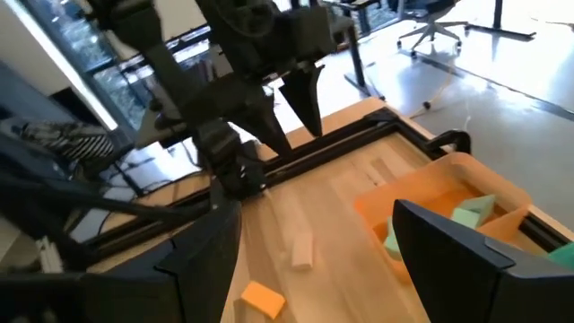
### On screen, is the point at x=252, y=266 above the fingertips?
no

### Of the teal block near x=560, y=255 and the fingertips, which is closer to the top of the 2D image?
the fingertips

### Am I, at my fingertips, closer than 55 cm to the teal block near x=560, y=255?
yes

